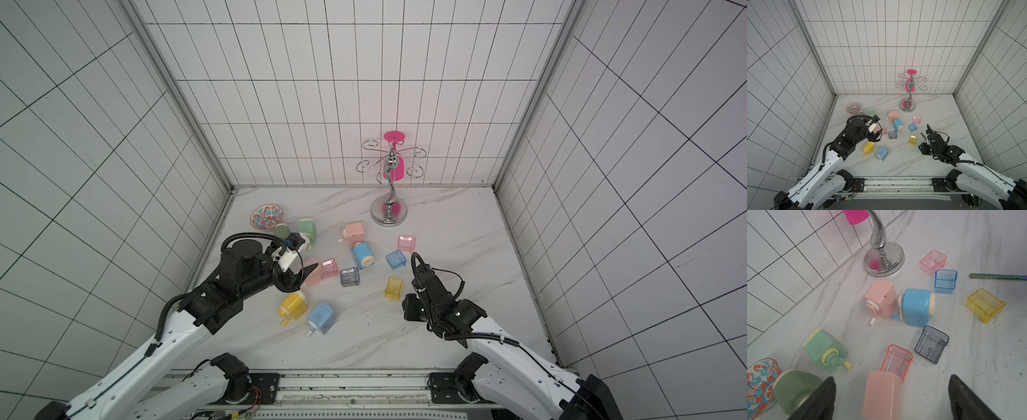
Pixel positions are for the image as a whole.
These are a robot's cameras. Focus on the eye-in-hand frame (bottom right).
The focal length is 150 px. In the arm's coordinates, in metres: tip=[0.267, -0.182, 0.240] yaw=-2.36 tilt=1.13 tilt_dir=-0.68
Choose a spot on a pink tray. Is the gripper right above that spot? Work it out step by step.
Pink tray: at (897, 362)
Where the gripper would land: (915, 404)
Offset right in the image ≈ -0.030 m
Offset up in the image ≈ 0.073 m
Image right, in the arm's axes = (cos(yaw), sin(yaw)) = (cos(-2.36), sin(-2.36)) = (-0.710, -0.704)
Image up, in the arm's axes = (-sin(yaw), cos(yaw)) = (0.704, -0.710)
Move = offset right × image right + offset up × image up = -0.030 × (-0.710, -0.704) + 0.073 × (0.704, -0.710) = (0.073, -0.031) m
Goal = tip + move = (0.267, -0.182) + (0.073, -0.031) = (0.340, -0.213) m
Length of the move = √(0.073² + (-0.031)²) = 0.079 m
Lined up (within 0.02 m)? 0.079 ≥ 0.02, so no
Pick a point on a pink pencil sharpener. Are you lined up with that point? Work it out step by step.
Pink pencil sharpener: at (882, 393)
Where the gripper would land: (915, 404)
Offset right in the image ≈ -0.042 m
Offset up in the image ≈ 0.010 m
Image right, in the arm's axes = (cos(yaw), sin(yaw)) = (cos(-2.36), sin(-2.36)) = (-0.710, -0.704)
Image up, in the arm's axes = (-sin(yaw), cos(yaw)) = (0.704, -0.710)
Move = offset right × image right + offset up × image up = -0.042 × (-0.710, -0.704) + 0.010 × (0.704, -0.710) = (0.037, 0.022) m
Goal = tip + move = (0.267, -0.182) + (0.037, 0.022) = (0.304, -0.160) m
Length of the move = √(0.037² + 0.022²) = 0.043 m
Lined up (within 0.02 m)? 0.043 ≥ 0.02, so no
